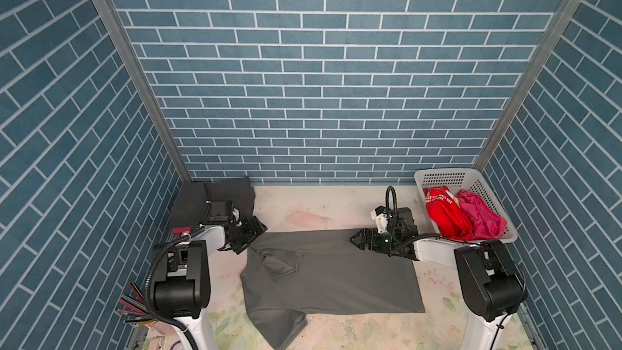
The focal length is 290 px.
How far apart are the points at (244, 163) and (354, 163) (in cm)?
44.7
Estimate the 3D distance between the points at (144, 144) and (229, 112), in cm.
29.2
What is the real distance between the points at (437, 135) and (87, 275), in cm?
115.3
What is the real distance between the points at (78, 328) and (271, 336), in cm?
46.3
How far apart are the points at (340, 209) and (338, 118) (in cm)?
34.0
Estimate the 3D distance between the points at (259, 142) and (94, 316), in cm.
72.6
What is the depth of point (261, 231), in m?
0.92
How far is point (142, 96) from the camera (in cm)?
93.2
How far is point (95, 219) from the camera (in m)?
0.74
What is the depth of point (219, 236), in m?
0.72
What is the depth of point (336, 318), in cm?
88.3
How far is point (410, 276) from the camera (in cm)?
97.2
